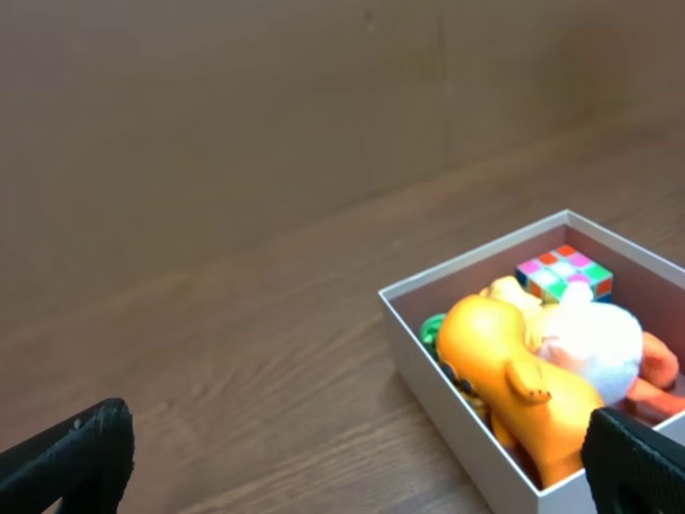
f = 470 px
### how far left-right is the orange toy located at 541,400 relative to the hand
Give it in mm.
Right: 108 millimetres

### In gripper-forward terms, how far away is the orange toy located at 541,400 from the tips? Give it in mm.
138 millimetres

